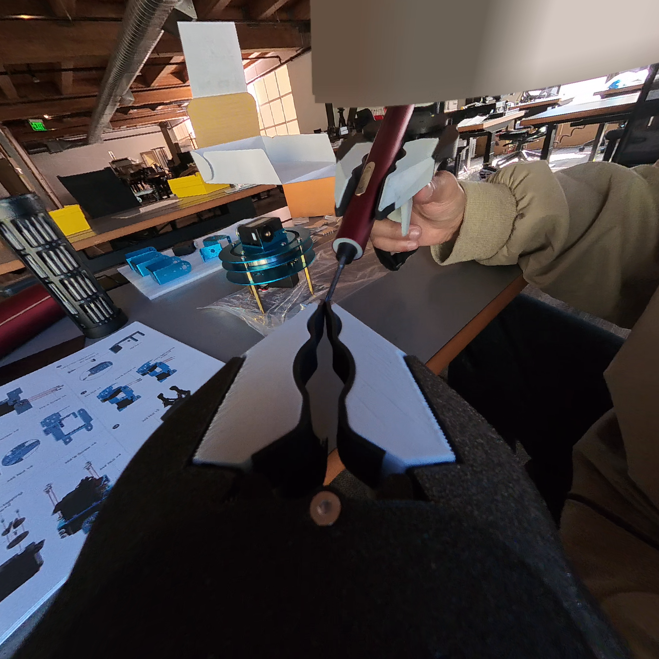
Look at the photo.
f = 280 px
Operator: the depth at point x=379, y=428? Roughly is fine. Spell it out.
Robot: three inches
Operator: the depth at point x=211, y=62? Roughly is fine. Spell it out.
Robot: forty-five inches
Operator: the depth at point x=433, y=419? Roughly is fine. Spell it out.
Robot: three inches
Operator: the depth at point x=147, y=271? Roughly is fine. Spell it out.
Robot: twenty-two inches
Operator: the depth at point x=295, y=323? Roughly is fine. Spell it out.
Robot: four inches
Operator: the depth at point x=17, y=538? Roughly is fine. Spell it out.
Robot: seven inches
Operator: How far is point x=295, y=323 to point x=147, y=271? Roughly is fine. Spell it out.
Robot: twenty-three inches
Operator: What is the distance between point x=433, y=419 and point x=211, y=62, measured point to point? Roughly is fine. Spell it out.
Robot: sixty-four inches
